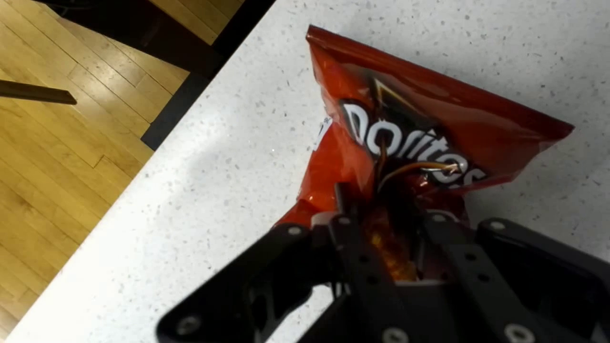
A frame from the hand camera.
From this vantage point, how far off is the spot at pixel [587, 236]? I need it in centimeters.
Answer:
About 21.3 cm.
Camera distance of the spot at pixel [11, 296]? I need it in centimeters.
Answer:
Around 130.5 cm.
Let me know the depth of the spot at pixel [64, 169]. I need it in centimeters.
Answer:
It's roughly 123.6 cm from the lens.
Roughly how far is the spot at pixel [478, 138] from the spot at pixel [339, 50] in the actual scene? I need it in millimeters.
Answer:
My estimate is 69 mm.
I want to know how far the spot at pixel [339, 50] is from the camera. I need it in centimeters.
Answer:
14.7 cm.
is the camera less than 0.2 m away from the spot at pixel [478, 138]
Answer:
yes
